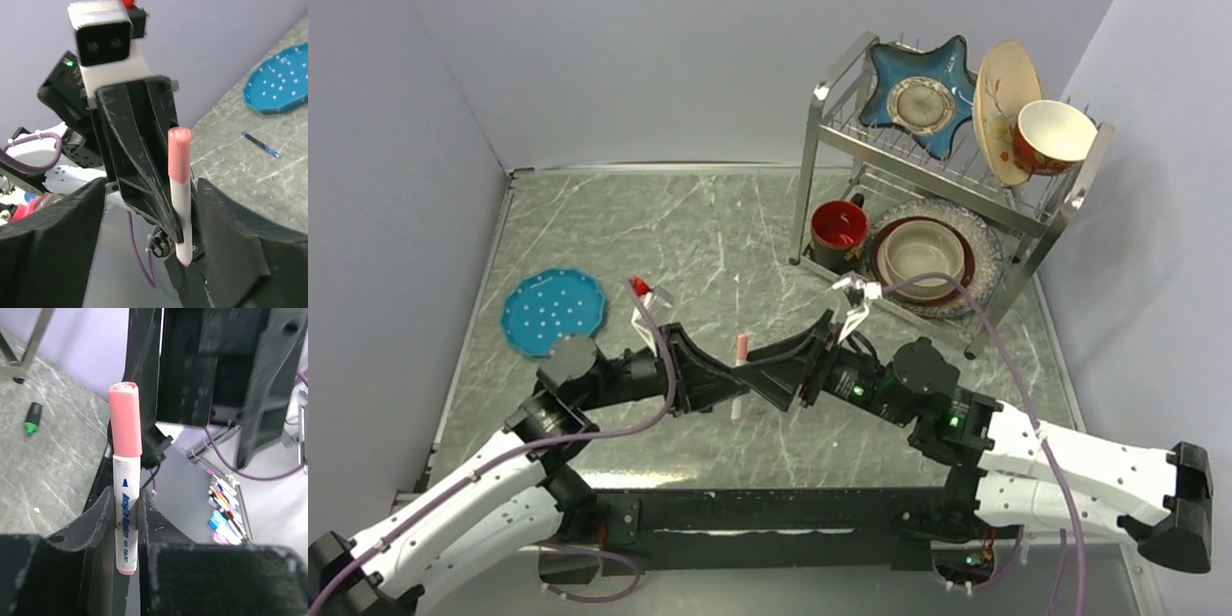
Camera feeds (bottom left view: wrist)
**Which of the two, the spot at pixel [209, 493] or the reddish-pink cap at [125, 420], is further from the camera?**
the spot at pixel [209, 493]

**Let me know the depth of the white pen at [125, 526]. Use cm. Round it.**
13cm

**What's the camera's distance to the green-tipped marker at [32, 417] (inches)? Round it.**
19in

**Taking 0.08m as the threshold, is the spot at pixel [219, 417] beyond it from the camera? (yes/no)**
yes

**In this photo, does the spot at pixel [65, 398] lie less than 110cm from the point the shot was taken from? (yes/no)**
yes

